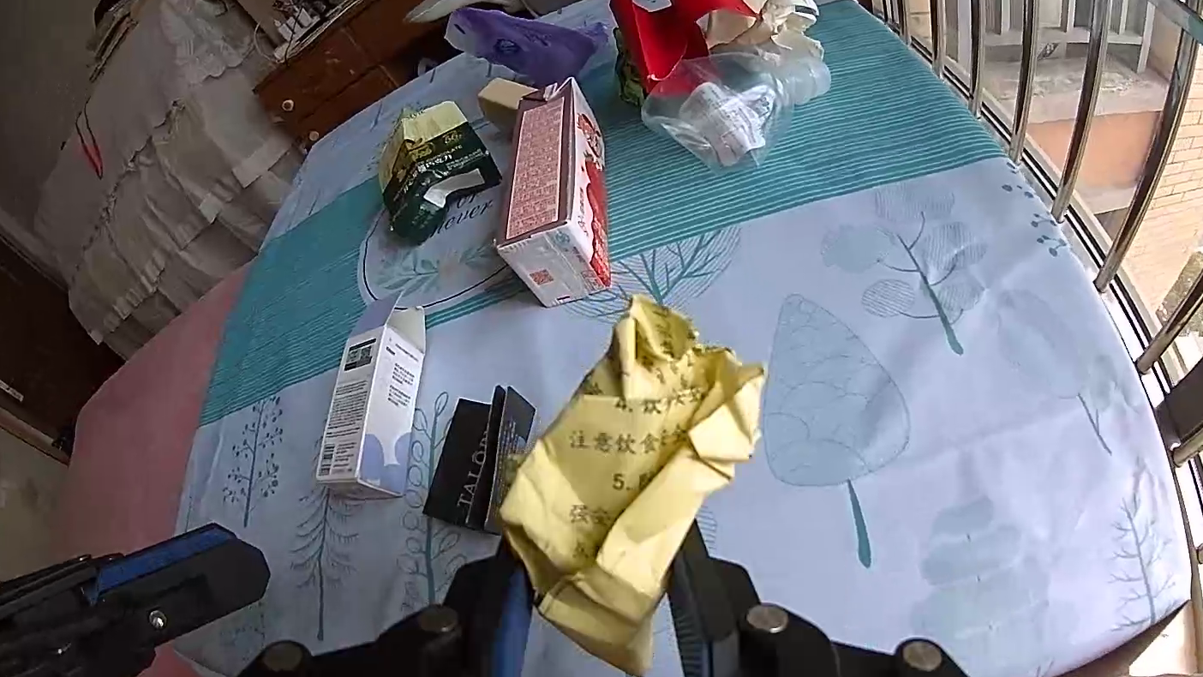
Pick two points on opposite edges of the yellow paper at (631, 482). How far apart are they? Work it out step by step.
Physical span ~ 3.6 cm
Endpoints: (540, 438), (695, 513)
Span in pixels = sqrt((695 - 540)**2 + (513 - 438)**2) = 172 px
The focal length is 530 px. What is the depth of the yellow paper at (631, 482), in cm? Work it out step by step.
Depth = focal length * physical span / span in pixels = 530 * 3.6 / 172 = 11.1 cm
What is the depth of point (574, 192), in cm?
23.0
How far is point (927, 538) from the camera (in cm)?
15.3
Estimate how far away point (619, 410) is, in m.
0.11
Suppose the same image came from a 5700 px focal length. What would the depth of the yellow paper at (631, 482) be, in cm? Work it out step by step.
Depth = focal length * physical span / span in pixels = 5700 * 3.6 / 172 = 119.3 cm
